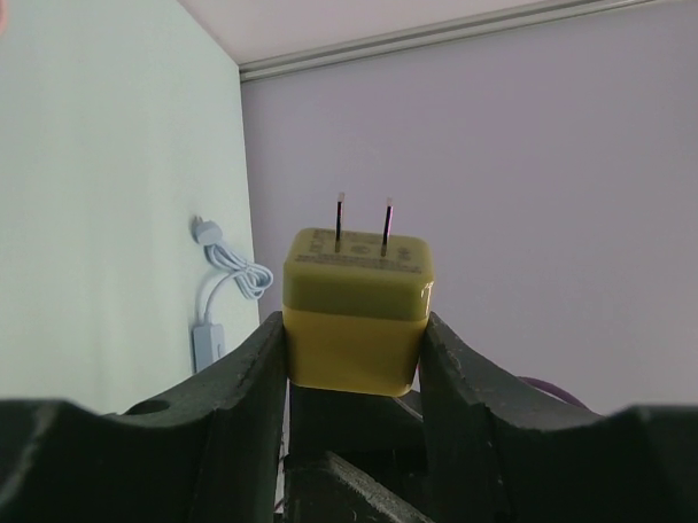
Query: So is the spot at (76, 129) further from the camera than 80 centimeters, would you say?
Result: no
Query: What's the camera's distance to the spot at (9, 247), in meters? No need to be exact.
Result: about 0.37 meters
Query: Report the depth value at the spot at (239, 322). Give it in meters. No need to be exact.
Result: about 0.78 meters
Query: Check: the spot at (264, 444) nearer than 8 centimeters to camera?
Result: no
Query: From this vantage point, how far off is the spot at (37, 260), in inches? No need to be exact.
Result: about 16 inches
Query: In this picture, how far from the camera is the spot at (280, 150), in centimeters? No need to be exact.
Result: about 93 centimeters
